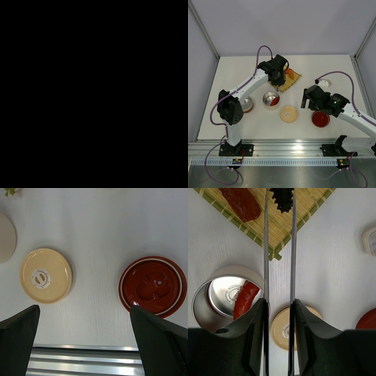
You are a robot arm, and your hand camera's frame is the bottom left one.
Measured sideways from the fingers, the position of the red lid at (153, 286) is 12.6 cm to the right.
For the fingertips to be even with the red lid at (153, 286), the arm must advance 11.1 cm.
